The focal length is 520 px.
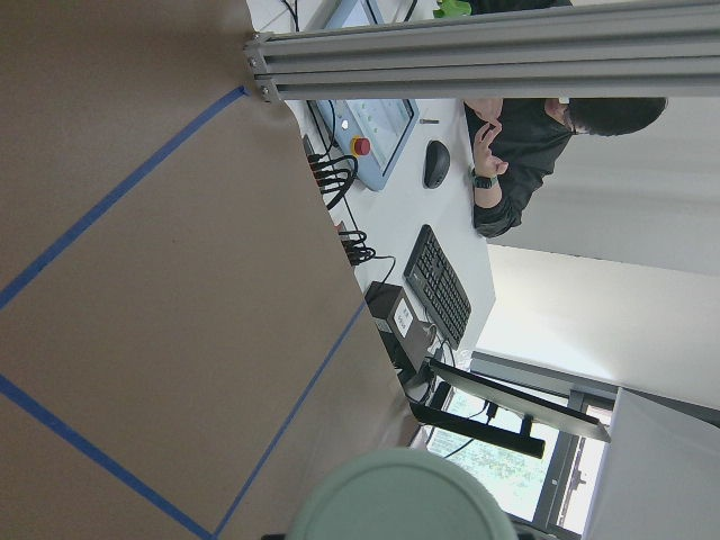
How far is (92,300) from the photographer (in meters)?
0.453

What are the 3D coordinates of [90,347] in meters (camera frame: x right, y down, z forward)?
(-0.237, 0.066, 0.458)

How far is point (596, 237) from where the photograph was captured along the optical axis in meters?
2.297

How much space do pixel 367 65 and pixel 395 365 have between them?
790mm

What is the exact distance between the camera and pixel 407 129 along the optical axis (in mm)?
1041

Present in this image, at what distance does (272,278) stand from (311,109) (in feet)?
0.991

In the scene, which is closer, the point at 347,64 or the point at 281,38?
the point at 347,64

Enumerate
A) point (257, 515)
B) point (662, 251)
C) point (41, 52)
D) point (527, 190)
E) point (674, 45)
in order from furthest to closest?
point (662, 251) → point (527, 190) → point (257, 515) → point (41, 52) → point (674, 45)

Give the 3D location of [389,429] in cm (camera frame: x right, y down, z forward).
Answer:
(5.7, 30.3, 100.6)

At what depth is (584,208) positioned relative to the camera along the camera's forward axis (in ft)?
7.817

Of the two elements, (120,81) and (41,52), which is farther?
(120,81)

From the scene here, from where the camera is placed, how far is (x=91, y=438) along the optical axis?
0.473 m

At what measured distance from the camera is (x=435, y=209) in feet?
4.168

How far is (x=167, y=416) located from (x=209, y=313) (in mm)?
115

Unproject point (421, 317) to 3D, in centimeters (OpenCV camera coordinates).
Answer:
(15.2, 11.4, 129.8)

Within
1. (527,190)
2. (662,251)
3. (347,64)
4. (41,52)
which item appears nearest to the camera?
(41,52)

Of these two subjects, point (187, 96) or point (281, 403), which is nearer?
point (187, 96)

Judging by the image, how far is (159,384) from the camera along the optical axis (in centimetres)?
52.8

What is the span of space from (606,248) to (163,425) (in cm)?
215.2

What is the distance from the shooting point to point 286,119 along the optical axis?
618 millimetres

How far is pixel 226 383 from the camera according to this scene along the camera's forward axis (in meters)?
0.609

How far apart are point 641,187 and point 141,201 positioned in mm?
2378

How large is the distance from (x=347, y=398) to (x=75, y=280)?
50.4cm
